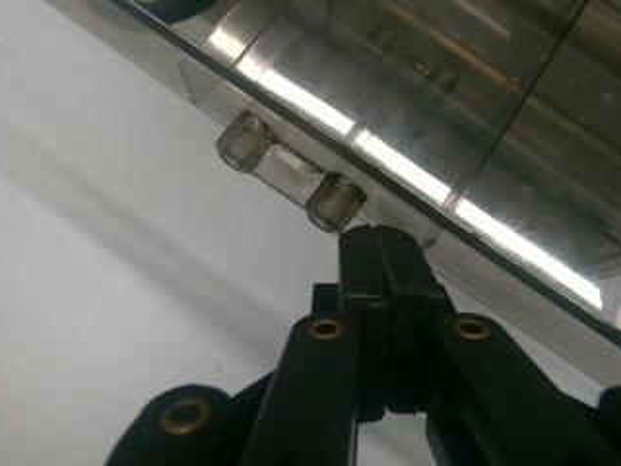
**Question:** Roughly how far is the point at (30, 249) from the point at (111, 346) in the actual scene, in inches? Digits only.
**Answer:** 2.0

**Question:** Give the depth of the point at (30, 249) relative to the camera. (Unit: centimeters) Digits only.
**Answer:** 16.7

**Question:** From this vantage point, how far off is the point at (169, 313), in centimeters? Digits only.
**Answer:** 16.5

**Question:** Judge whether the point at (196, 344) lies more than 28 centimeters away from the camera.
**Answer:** no

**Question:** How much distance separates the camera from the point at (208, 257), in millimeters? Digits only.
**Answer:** 172

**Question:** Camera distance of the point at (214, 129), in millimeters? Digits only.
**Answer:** 188

